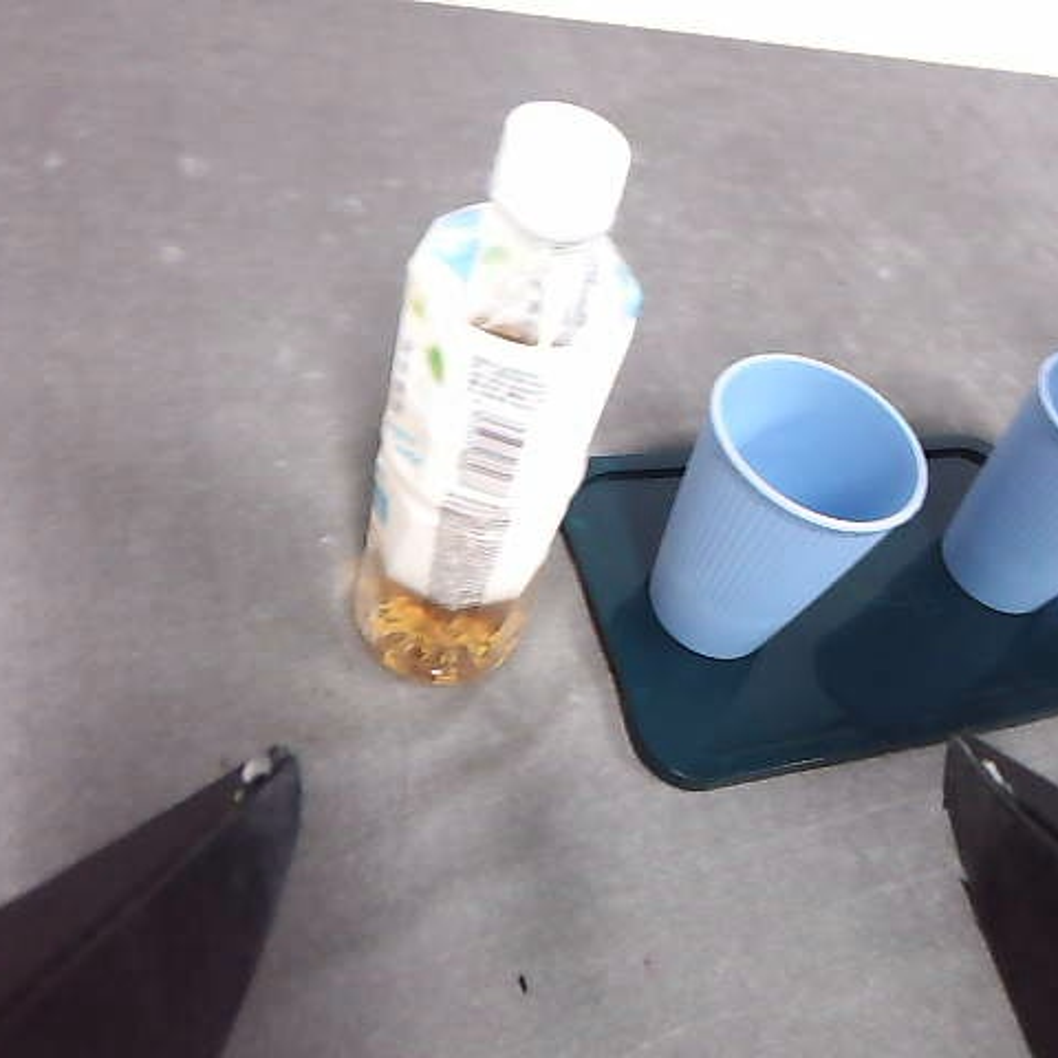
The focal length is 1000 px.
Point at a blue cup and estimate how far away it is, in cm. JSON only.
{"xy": [807, 463], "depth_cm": 40.4}
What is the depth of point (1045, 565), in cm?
44.8
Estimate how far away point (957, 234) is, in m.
0.701
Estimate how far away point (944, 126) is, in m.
0.795
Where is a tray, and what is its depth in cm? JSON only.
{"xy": [895, 662], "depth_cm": 44.1}
